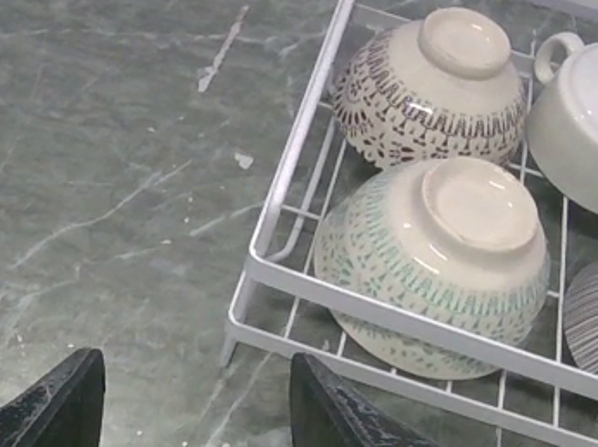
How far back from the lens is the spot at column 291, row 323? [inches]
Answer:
roughly 14.8 inches
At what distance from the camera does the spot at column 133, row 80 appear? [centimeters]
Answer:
roughly 46.0 centimeters
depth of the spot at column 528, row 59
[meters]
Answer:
roughly 0.556 meters
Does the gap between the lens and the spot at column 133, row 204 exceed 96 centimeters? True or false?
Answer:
false
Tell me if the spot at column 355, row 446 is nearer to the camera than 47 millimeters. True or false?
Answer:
false
